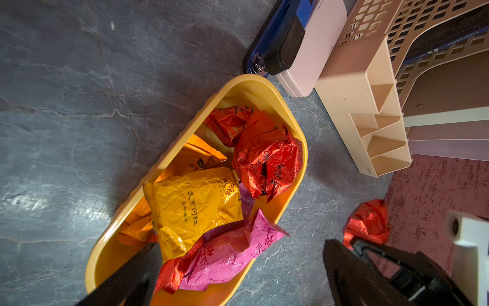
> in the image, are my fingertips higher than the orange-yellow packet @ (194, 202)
No.
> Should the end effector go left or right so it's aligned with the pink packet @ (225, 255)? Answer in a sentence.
From the hand's current position, the pink packet @ (225, 255) is to the left.
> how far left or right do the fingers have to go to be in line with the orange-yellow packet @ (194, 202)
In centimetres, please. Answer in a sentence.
The side-to-side move that centers the gripper on the orange-yellow packet @ (194, 202) is 4.1 cm to the left.
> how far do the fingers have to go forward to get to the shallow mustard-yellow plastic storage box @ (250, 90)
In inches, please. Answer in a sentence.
Along the tool axis, the shallow mustard-yellow plastic storage box @ (250, 90) sits beyond the tool tip by 5.7 in.
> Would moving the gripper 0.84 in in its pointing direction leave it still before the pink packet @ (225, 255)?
Yes
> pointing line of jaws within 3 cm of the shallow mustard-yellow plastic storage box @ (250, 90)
No
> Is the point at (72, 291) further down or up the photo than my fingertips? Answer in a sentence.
The point at (72, 291) is further down in the photo.
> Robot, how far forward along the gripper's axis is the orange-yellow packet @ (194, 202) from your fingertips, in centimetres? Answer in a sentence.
Depth-wise, along the approach, the orange-yellow packet @ (194, 202) lies in front of the fingers by 5.0 cm.
